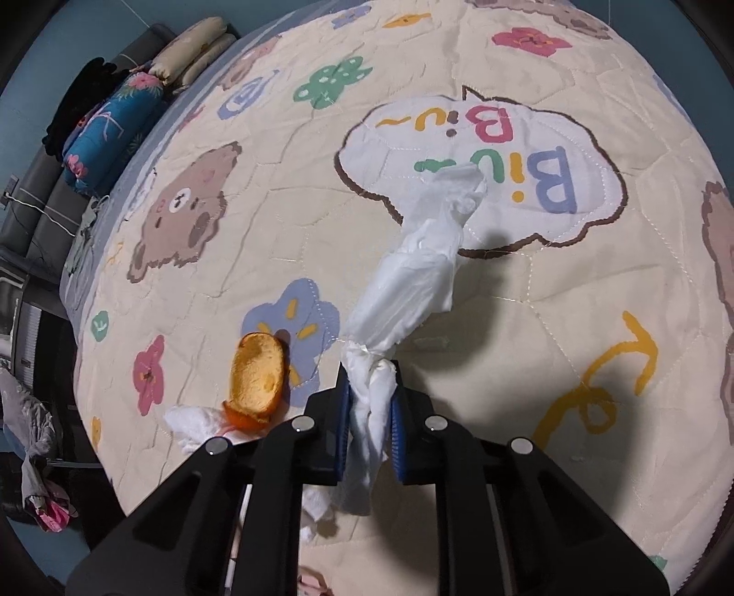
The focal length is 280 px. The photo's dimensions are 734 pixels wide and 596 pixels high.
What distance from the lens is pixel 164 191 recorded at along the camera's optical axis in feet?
1.088

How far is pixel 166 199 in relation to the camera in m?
0.318

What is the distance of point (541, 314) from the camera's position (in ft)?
0.374

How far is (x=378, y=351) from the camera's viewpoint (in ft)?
0.335

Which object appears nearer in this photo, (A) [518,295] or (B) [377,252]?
(A) [518,295]

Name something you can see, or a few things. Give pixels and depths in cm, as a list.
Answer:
- orange peel (257, 381): 15.8 cm
- crumpled white tissue (413, 271): 7.8 cm
- cartoon-print quilt (551, 321): 11.1 cm

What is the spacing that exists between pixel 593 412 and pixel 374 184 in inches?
7.06

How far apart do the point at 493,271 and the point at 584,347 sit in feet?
0.196

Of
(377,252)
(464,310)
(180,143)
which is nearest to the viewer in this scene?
(464,310)

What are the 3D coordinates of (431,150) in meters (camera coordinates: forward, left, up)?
(0.163, -0.041, 0.096)

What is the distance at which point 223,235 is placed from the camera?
225 mm

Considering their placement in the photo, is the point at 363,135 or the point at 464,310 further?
the point at 363,135

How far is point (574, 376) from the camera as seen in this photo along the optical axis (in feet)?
0.320

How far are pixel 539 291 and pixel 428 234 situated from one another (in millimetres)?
74

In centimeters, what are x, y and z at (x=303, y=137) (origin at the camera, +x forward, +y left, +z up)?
(22.2, 5.9, 14.5)

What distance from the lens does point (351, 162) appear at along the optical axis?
188 mm

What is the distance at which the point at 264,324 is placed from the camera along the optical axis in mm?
178

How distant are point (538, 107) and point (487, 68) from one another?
7.2 centimetres
